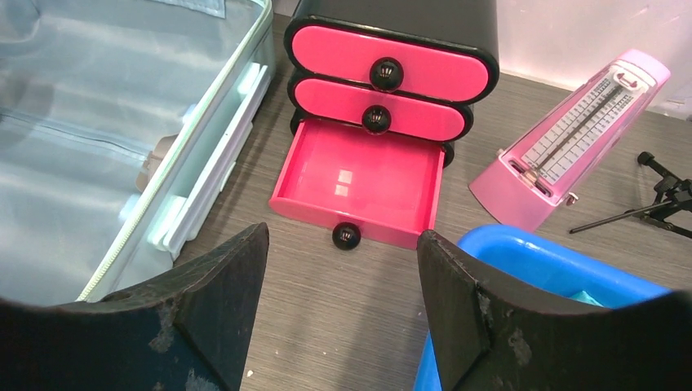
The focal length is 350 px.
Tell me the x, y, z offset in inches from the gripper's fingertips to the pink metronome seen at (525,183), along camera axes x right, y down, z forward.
(7.5, -1.2, 8.8)
